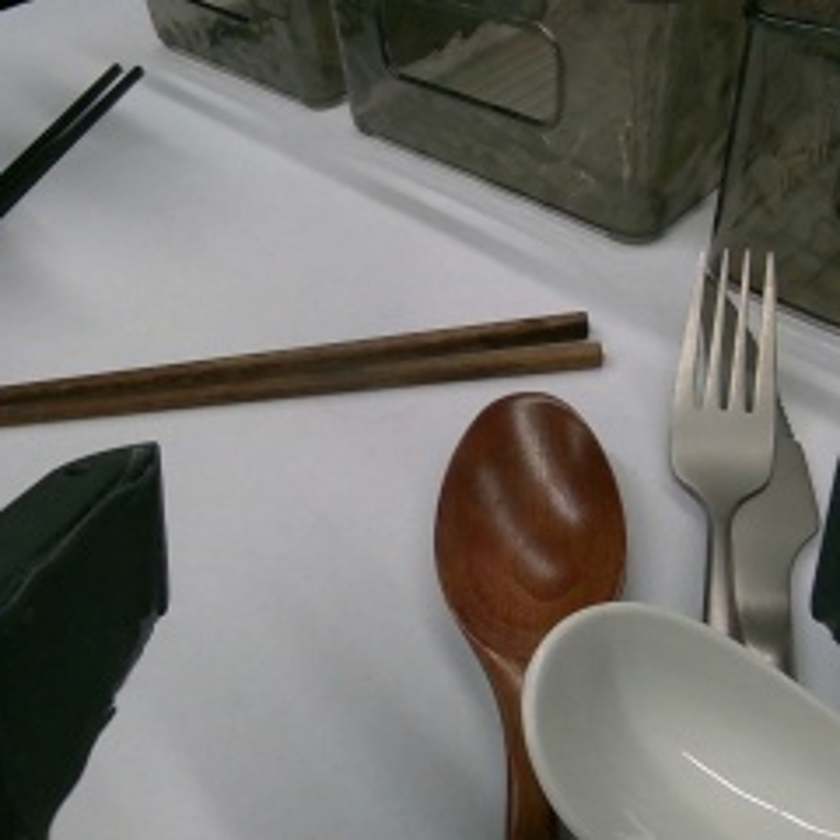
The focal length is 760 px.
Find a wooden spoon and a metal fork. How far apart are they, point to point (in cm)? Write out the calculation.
Wooden spoon: at (530, 530), depth ≈ 16.2 cm
Metal fork: at (726, 428), depth ≈ 18.1 cm
Gap in the image plane ≈ 5.4 cm
Depth gap = 18.1 - 16.2 = 1.9 cm
Distance = √(gap in the image plane² + depth gap²) = √(5.4² + 1.9²) = 5.7 cm
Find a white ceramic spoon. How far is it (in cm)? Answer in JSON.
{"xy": [687, 747], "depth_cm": 12.4}
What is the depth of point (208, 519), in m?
0.192
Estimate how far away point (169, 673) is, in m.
0.165
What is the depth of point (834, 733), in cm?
12.1
